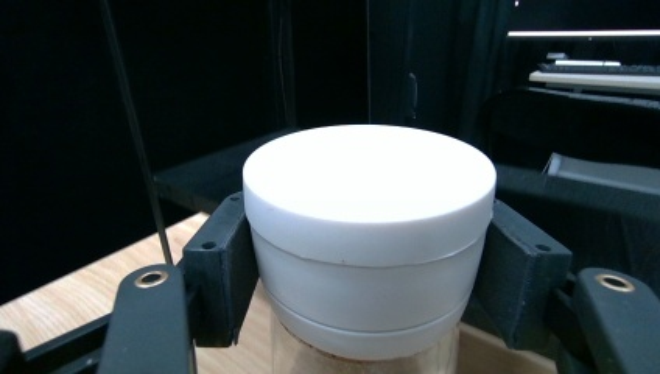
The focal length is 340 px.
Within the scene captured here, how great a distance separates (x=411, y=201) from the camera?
64 mm

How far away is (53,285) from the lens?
1.366 ft

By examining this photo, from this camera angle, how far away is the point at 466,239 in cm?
6.7

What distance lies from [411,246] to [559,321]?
0.04 metres

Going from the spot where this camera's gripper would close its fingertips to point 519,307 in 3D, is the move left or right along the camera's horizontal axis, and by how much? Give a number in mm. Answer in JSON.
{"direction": "right", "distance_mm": 31}

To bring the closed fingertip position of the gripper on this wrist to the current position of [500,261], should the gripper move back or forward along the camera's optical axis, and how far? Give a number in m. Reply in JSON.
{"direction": "back", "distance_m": 0.035}

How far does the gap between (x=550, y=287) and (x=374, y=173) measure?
0.04 m

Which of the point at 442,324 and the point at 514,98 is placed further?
the point at 514,98

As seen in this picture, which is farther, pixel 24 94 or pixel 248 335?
pixel 24 94

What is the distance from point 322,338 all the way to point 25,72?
3.452 feet

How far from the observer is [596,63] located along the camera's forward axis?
4.437ft

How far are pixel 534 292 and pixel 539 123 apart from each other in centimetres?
84.3

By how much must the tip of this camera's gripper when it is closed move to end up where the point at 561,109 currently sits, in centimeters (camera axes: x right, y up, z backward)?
(49.0, 17.2, -61.1)

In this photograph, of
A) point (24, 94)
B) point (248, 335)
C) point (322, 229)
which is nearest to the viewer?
point (322, 229)

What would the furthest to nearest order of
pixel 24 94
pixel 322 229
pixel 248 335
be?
1. pixel 24 94
2. pixel 248 335
3. pixel 322 229

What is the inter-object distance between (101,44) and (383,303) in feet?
3.61

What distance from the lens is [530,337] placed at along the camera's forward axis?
7.2 centimetres

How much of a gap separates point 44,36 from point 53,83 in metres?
0.11

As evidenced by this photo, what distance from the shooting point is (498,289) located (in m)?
0.08

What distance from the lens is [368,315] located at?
0.07 meters

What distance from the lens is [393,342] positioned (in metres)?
0.07

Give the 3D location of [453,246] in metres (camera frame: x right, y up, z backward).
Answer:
(0.024, -0.012, -0.065)

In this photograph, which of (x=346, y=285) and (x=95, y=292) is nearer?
(x=346, y=285)

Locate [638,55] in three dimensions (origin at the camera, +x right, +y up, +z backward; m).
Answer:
(1.197, 0.508, -1.303)

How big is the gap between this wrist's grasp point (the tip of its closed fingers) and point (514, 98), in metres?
0.83

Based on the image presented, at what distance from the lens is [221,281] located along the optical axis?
71 mm

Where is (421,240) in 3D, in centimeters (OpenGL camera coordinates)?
(1.6, -1.0, -6.0)
